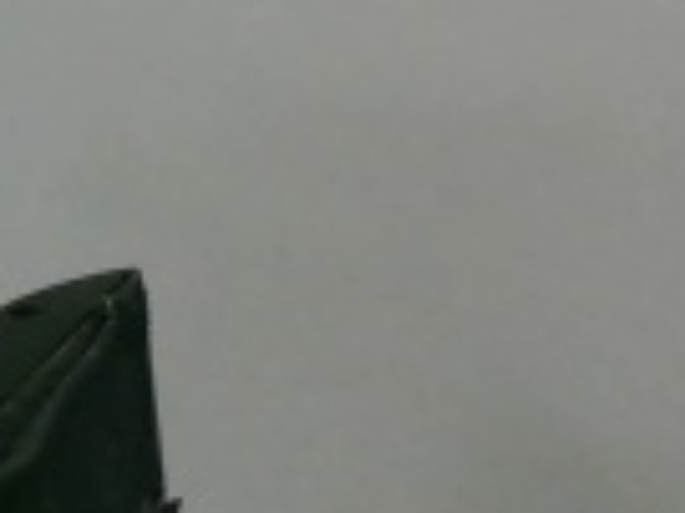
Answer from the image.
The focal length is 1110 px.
Question: Find the depth of the point at (x=454, y=109). [metres]
Answer: 0.188 m

Question: Range to the point at (x=428, y=266), in metres?
Answer: 0.171 m

Question: What's the range from the camera to the point at (x=489, y=271), in metres?
Answer: 0.169 m

Question: distance from camera to the point at (x=246, y=322), in metres?
Answer: 0.167 m

Question: distance from camera to the point at (x=296, y=353), in metres?
Answer: 0.163 m

